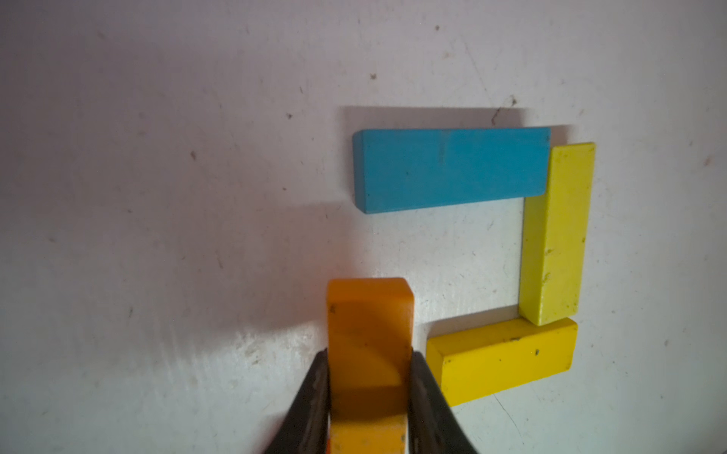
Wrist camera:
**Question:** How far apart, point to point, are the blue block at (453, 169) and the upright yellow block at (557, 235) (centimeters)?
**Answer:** About 7.0cm.

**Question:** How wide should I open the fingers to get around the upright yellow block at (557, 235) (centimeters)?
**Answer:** About 3.2cm.

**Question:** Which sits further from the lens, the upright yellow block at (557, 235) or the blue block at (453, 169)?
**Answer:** The upright yellow block.

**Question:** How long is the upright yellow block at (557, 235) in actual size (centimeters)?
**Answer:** About 8.6cm.

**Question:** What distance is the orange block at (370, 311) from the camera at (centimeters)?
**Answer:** About 7.9cm.

